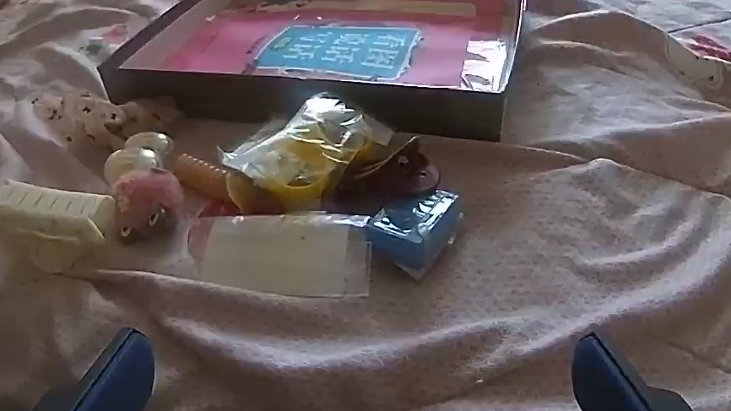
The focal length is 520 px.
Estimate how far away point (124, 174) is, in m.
0.279
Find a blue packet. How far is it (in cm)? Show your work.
Pixel: (416, 230)
Edges: (393, 204), (446, 248)
Apparent span = √((446 − 393)² + (248 − 204)²) = 69 px
True span ≈ 3.2 cm
Distance = focal length × true span / apparent span = 520 × 3.2 / 69 = 24.1 cm
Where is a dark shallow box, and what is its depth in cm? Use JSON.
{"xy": [411, 44], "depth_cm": 40.3}
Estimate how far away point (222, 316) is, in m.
0.217
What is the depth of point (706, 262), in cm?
21.1
